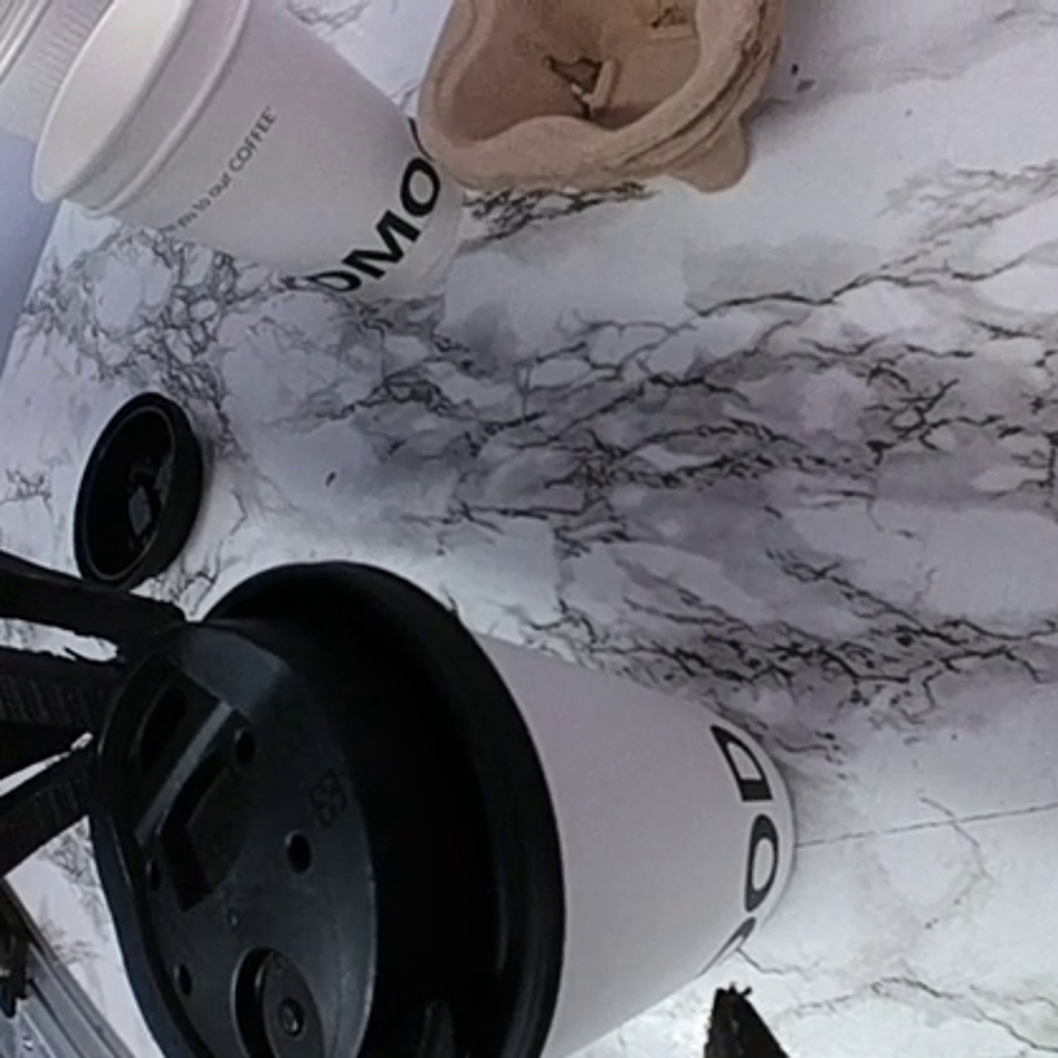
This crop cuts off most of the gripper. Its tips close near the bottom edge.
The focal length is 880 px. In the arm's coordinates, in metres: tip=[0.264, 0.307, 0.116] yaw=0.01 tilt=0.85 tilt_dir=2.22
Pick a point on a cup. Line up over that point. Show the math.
Cup: at (211, 125)
Where the gripper would land: (578, 1042)
Error right in the picture ~ -0.112 m
Error up in the picture ~ 0.192 m
Picture right, in the arm's axes = (cos(yaw), sin(yaw)) = (cos(0.01), sin(0.01)) = (1.000, 0.010)
Picture up, in the arm's axes = (-sin(yaw), cos(yaw)) = (-0.010, 1.000)
Move = error right * picture right + error up * picture up = -0.112 * (1.000, 0.010) + 0.192 * (-0.010, 1.000) = (-0.114, 0.191) m
New position = tip + move = (0.264, 0.307) + (-0.114, 0.191) = (0.150, 0.498) m
Length of the move = sqrt((-0.114)**2 + 0.191**2) = 0.222 m
Lined up to begin with (within 0.02 m)? 0.222 >= 0.02, so no
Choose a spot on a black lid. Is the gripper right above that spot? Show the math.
Black lid: at (148, 466)
Where the gripper would land: (578, 1042)
Error right in the picture ~ -0.300 m
Error up in the picture ~ 0.167 m
Picture right, in the arm's axes = (cos(yaw), sin(yaw)) = (cos(0.01), sin(0.01)) = (1.000, 0.010)
Picture up, in the arm's axes = (-sin(yaw), cos(yaw)) = (-0.010, 1.000)
Move = error right * picture right + error up * picture up = -0.300 * (1.000, 0.010) + 0.167 * (-0.010, 1.000) = (-0.302, 0.164) m
New position = tip + move = (0.264, 0.307) + (-0.302, 0.164) = (-0.038, 0.471) m
Length of the move = sqrt((-0.302)**2 + 0.164**2) = 0.344 m
Lined up (within 0.02 m)? 0.344 >= 0.02, so no
